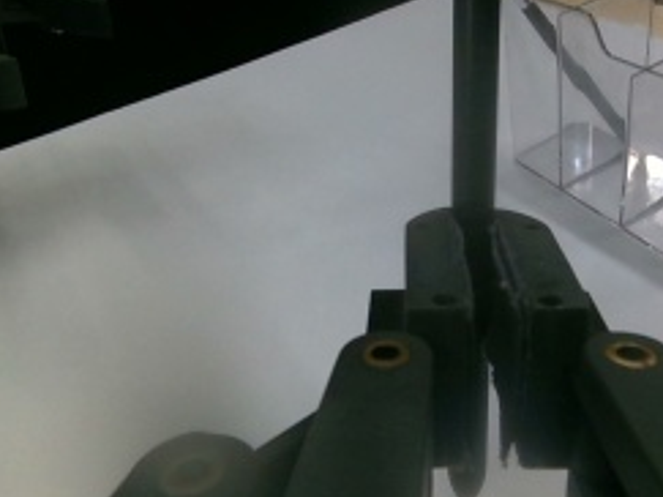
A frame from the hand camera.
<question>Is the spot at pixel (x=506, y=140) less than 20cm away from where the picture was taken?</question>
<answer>No</answer>
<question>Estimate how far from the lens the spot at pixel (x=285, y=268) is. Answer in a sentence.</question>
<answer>Seen from the camera, the spot at pixel (x=285, y=268) lies at a depth of 30.4cm.</answer>
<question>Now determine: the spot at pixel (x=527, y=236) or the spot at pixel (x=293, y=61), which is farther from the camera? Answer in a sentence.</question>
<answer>Seen from the camera, of the spot at pixel (x=527, y=236) and the spot at pixel (x=293, y=61) the further one is the spot at pixel (x=293, y=61).</answer>
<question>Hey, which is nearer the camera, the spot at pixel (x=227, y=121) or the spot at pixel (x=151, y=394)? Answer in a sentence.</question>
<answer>Of the spot at pixel (x=227, y=121) and the spot at pixel (x=151, y=394), the camera is closer to the spot at pixel (x=151, y=394).</answer>
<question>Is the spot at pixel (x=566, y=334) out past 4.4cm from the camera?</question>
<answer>Yes</answer>
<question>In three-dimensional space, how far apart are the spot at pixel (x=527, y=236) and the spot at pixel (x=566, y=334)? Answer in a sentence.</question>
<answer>The Euclidean distance from the spot at pixel (x=527, y=236) to the spot at pixel (x=566, y=334) measures 1.9cm.</answer>
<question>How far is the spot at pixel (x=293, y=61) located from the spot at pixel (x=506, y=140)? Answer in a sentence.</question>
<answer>The actual distance between the spot at pixel (x=293, y=61) and the spot at pixel (x=506, y=140) is close to 23.3cm.</answer>
